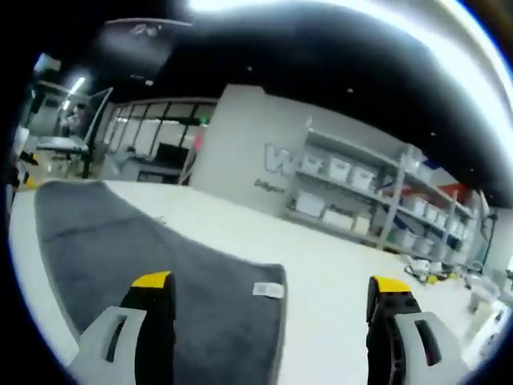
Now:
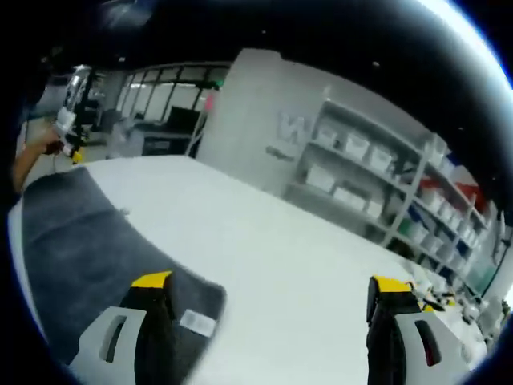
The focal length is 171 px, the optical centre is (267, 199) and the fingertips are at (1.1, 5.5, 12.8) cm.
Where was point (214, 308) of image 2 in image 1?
[279, 277]
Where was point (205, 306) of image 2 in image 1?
[270, 278]
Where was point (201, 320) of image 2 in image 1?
[272, 286]
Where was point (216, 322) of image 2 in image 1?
[284, 287]
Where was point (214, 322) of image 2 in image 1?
[283, 287]
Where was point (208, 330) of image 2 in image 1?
[281, 293]
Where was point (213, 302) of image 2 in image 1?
[276, 274]
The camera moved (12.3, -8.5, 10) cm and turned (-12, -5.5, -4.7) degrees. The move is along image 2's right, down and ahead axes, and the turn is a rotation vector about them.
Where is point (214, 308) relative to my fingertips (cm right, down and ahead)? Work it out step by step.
Match in image 1: (279, 277)
Lens distortion: too large to triangulate
Depth ≈ 21.7 cm
Right of the camera ≈ -8.2 cm
Down from the camera ≈ 17.0 cm
Offset = (right, down, depth) - fingertips = (-8.2, 17.0, 21.7) - (1.1, 5.5, 12.8) = (-9.3, 11.5, 8.9) cm
Would closing now pinch that exact spot? no
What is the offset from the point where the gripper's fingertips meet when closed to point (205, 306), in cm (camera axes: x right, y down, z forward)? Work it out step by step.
Match in image 1: (270, 278)
Lens distortion: too large to triangulate
Depth ≈ 21.9 cm
Right of the camera ≈ -9.8 cm
Down from the camera ≈ 17.1 cm
Offset = (right, down, depth) - fingertips = (-9.8, 17.1, 21.9) - (1.1, 5.5, 12.8) = (-10.9, 11.6, 9.1) cm
Would closing now pinch that exact spot? no
